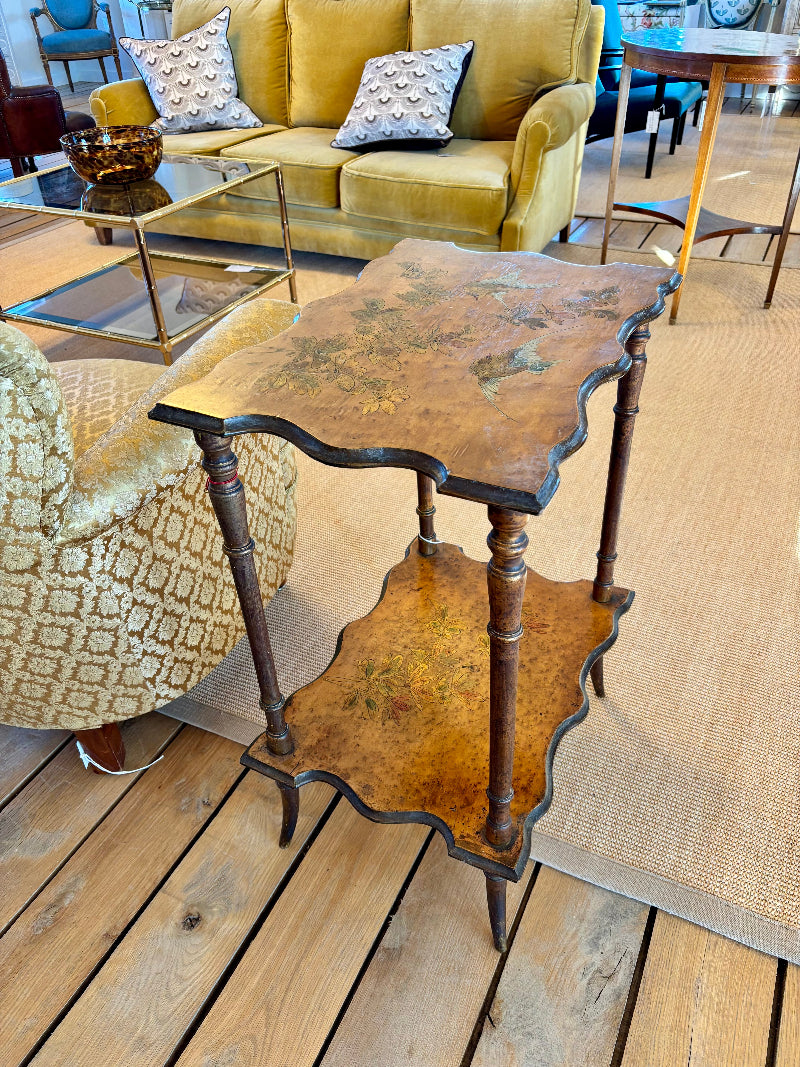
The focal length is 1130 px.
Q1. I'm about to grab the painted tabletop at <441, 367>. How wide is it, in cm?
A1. 35.8

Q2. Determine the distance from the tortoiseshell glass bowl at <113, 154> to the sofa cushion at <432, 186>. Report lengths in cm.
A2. 89.0

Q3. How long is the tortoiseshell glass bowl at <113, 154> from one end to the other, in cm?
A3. 26.2

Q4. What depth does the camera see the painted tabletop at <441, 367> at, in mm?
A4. 1594

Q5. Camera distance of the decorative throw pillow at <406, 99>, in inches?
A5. 134.7

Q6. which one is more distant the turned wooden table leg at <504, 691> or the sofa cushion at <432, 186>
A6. sofa cushion

